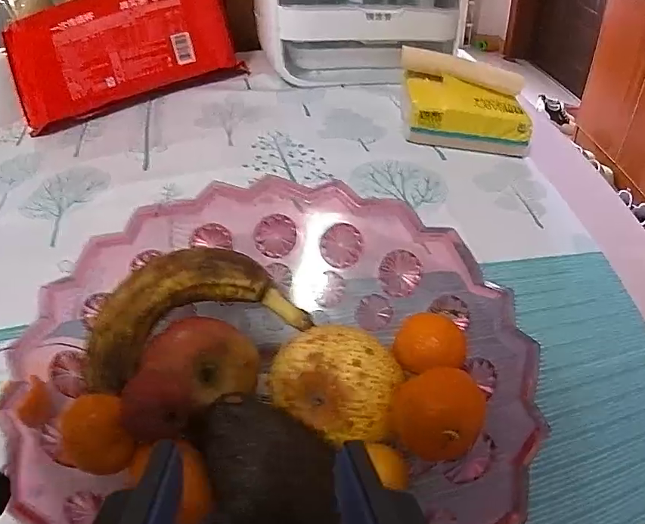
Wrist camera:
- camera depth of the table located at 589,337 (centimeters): 31
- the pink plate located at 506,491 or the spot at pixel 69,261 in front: pink plate located at 506,491
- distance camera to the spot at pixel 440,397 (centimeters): 19
